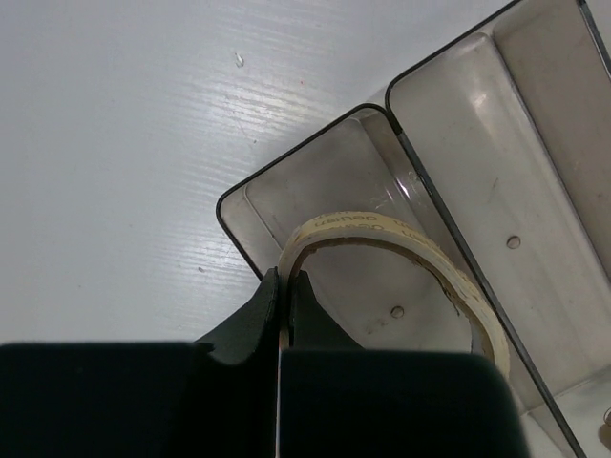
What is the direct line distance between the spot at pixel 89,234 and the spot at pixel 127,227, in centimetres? It's about 2.3 centimetres.
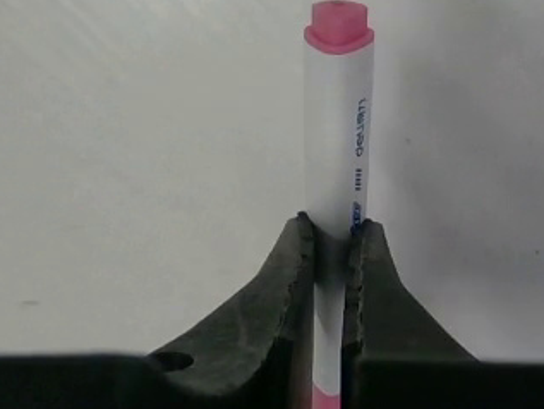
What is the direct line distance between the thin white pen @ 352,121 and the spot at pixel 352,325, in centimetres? It's about 4.8 centimetres.
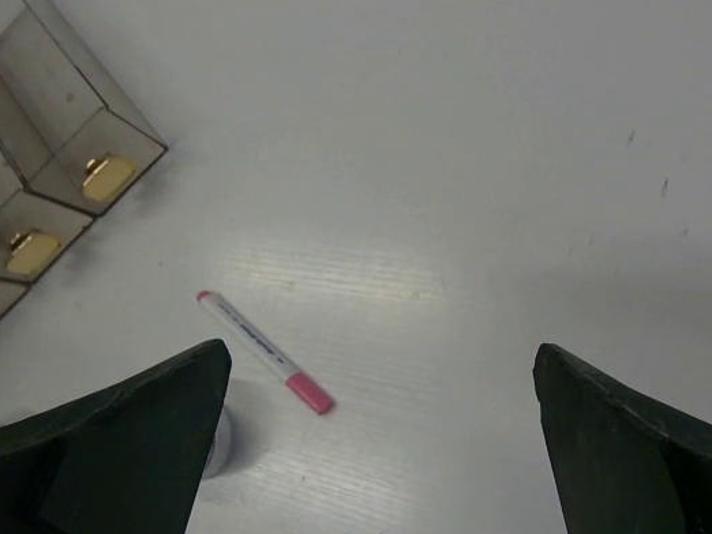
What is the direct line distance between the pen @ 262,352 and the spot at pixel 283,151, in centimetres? It's about 14.4 centimetres.
